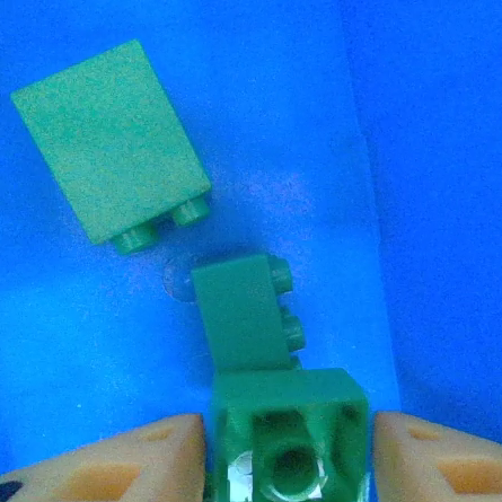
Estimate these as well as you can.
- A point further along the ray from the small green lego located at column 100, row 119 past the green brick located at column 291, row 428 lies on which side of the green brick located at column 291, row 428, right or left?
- right
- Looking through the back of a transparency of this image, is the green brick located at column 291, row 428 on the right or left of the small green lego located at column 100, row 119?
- left
